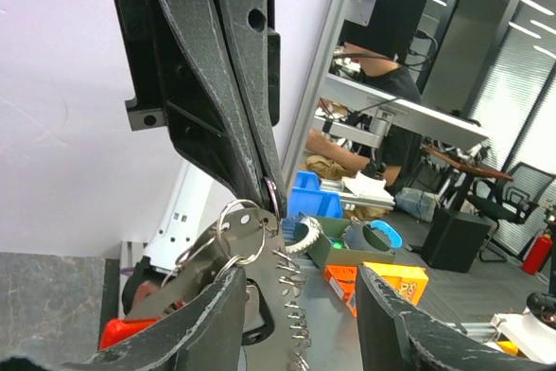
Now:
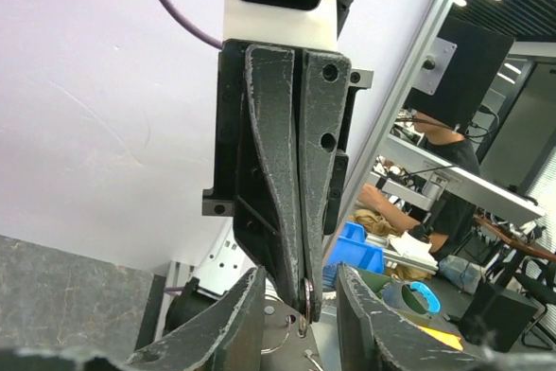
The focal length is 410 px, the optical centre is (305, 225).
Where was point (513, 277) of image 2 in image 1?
[466, 200]
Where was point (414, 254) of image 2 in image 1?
[370, 193]
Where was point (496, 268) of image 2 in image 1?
[449, 193]
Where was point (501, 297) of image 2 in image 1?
[457, 221]
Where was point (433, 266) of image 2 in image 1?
[390, 202]
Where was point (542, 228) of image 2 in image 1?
[487, 148]
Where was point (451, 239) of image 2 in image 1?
[403, 172]
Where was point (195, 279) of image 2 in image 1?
[145, 258]
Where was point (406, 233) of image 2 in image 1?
[359, 173]
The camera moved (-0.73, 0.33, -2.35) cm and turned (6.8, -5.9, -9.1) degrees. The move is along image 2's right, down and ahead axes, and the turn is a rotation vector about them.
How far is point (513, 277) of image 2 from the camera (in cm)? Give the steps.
Match in image 1: (466, 200)
Lens distortion: small
Corrected for the turn = (466, 200) rotated by (-6.8, 5.9, 9.1) degrees = (516, 279)
Shift in x = 516 - 513 = 3 px, too small to triangulate
Depth by eye ≈ 349.1 cm
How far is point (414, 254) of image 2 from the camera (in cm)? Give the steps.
Match in image 1: (370, 193)
Lens distortion: small
Corrected for the turn = (370, 193) rotated by (-6.8, 5.9, 9.1) degrees = (414, 256)
Shift in y = 256 - 254 = 2 px, too small to triangulate
Depth by eye ≈ 146.9 cm
